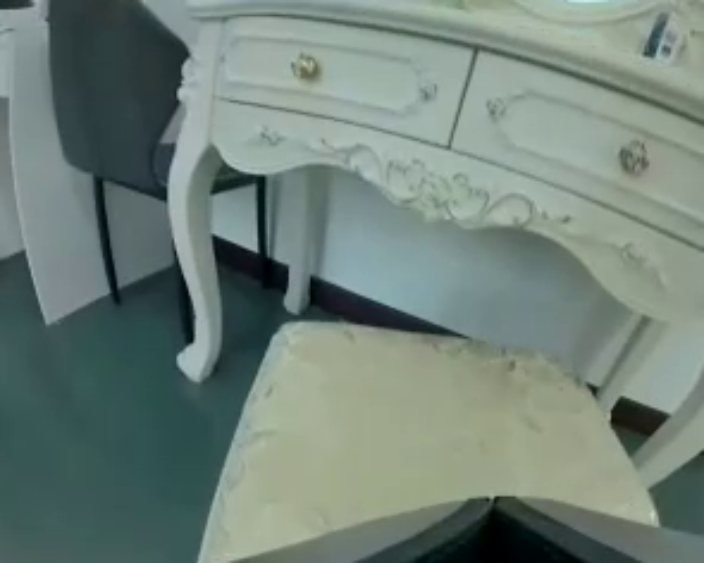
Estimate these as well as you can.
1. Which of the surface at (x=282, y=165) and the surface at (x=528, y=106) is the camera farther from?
surface at (x=282, y=165)
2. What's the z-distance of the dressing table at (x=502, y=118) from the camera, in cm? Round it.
36
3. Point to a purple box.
No purple box visible
